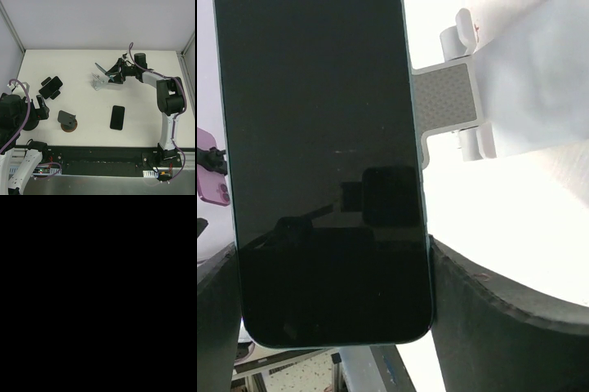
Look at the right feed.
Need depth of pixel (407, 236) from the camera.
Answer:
About 4.9 in.
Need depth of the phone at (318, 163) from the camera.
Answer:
About 4.8 in.
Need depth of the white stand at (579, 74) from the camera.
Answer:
About 6.6 in.
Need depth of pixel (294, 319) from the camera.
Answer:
About 4.7 in.
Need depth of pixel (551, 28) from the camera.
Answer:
About 7.0 in.
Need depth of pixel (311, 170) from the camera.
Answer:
About 4.7 in.
